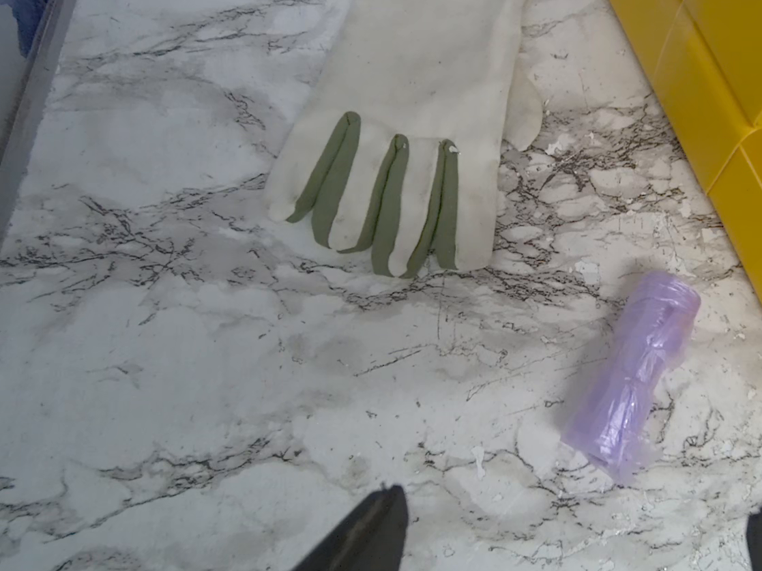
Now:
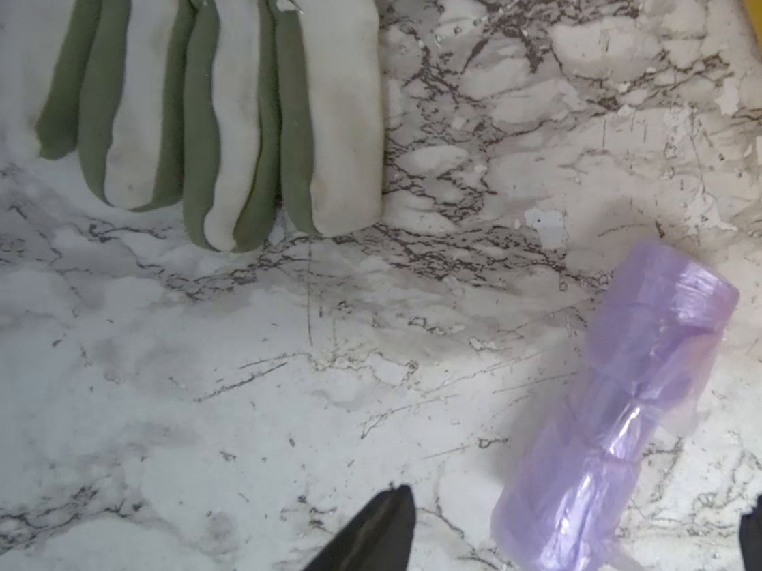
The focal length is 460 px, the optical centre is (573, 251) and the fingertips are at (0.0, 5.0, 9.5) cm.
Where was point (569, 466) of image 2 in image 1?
[615, 383]
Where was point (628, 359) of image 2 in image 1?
[644, 326]
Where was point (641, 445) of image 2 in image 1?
[654, 382]
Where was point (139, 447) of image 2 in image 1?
[307, 408]
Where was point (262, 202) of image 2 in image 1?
[423, 249]
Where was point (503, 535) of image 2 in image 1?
[572, 435]
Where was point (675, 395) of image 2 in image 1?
[672, 349]
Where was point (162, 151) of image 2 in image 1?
[366, 219]
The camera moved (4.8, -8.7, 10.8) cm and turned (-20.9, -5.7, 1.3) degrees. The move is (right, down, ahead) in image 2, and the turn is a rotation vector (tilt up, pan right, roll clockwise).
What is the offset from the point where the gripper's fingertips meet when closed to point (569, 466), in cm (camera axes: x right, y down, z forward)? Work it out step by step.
In image 1: (615, 383)
Lens distortion: small
Corrected for the turn = (615, 383) rotated by (20.9, 5.7, -1.3) degrees = (661, 211)
Parallax in y = 211 - 466 = -255 px
Pixels from centre = 211 - 251 = -40 px
Depth = (focal length * move down - pixels from centre * move ahead) / parallax = (460 * (-8.7) - (-40) * 10.8) / (-255) = (-4002 - (-432)) / (-255) = -3570 / (-255) = 14.0 cm
Right of the camera ≈ -0.1 cm
Down from the camera ≈ 6.1 cm
From the fingertips = (right, down, depth) - fingertips = (-0.1, 6.1, 14.0) - (0.0, 5.0, 9.5) = (-0.1, 1.1, 4.5) cm
Would the fingertips close on that exact spot? no
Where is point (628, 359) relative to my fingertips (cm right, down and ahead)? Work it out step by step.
In image 1: (644, 326)
Lens distortion: small
Corrected for the turn = (644, 326) rotated by (20.9, 5.7, -1.3) degrees = (693, 154)
Parallax in y = 154 - 359 = -205 px
Pixels from centre = 154 - 251 = -97 px
Depth = (focal length * move down - pixels from centre * move ahead) / parallax = (460 * (-8.7) - (-97) * 10.8) / (-205) = (-4002 - (-1047.6)) / (-205) = -2954.4 / (-205) = 14.4 cm
Right of the camera ≈ 1.7 cm
Down from the camera ≈ 3.2 cm
From the fingertips = (right, down, depth) - fingertips = (1.7, 3.2, 14.4) - (0.0, 5.0, 9.5) = (1.7, -1.8, 4.9) cm
Would the fingertips close on that exact spot? no
